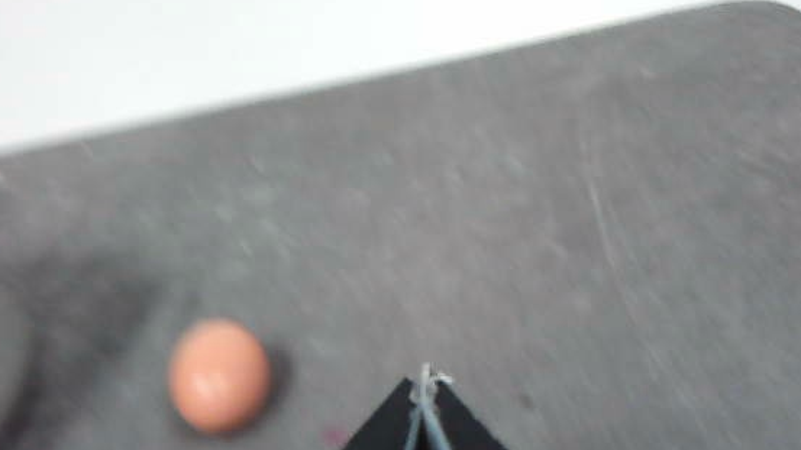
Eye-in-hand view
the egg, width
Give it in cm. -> 5.1 cm
